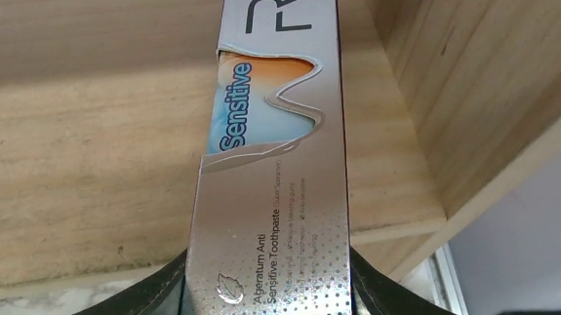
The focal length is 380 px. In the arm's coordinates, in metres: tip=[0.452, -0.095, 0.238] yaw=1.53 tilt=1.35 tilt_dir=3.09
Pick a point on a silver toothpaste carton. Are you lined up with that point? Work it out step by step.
Silver toothpaste carton: at (269, 157)
Going straight down, the gripper lands at: (270, 248)
Offset right in the picture ≈ 0.000 m
Offset up in the picture ≈ 0.016 m
Picture right, in the arm's axes = (cos(yaw), sin(yaw)) = (cos(1.53), sin(1.53)) = (0.041, 0.999)
Picture up, in the arm's axes = (-sin(yaw), cos(yaw)) = (-0.999, 0.041)
Move = offset right × picture right + offset up × picture up = 0.000 × (0.041, 0.999) + 0.016 × (-0.999, 0.041) = (-0.016, 0.001) m
New position = tip + move = (0.452, -0.095) + (-0.016, 0.001) = (0.436, -0.094) m
Length of the move = √((-0.016)² + 0.001²) = 0.016 m
Lined up (within 0.02 m)? 0.016 < 0.02, so yes
